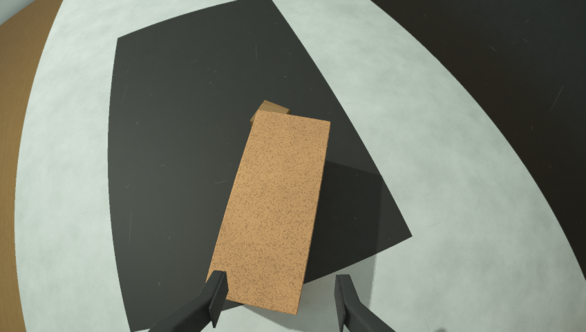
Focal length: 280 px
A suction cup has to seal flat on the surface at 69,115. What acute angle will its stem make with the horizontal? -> 90°.
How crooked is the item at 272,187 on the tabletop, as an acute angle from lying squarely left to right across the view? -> 79°.
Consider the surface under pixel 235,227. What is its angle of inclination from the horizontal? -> 0°.
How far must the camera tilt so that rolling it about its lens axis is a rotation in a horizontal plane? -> 28°.
